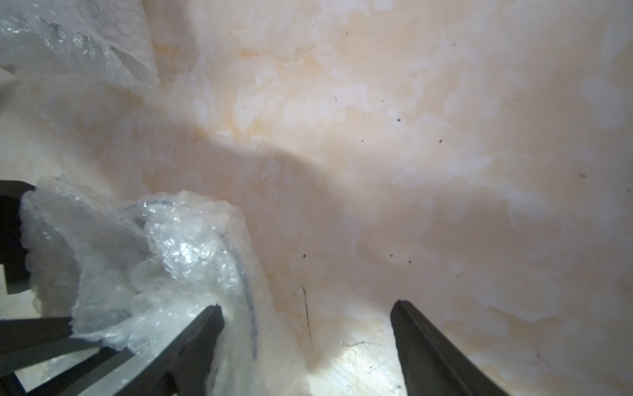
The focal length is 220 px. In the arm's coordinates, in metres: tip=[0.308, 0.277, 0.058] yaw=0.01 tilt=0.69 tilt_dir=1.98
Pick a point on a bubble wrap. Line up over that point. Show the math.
Bubble wrap: pixel (89, 37)
Where the gripper would land: (333, 291)
Error right in the image: about -0.165 m
Error up in the image: about 0.162 m
Image right, in the arm's axes = (cos(yaw), sin(yaw)) = (cos(0.01), sin(0.01)) = (1.000, 0.010)
Image up, in the arm's axes = (-sin(yaw), cos(yaw)) = (-0.010, 1.000)
Move = error right * image right + error up * image up = -0.165 * (1.000, 0.010) + 0.162 * (-0.010, 1.000) = (-0.167, 0.160) m
New position = tip + move = (0.308, 0.277) + (-0.167, 0.160) = (0.141, 0.437) m
Length of the move = sqrt((-0.167)^2 + 0.160^2) = 0.231 m
Lined up already (within 0.02 m)? 0.231 >= 0.02, so no
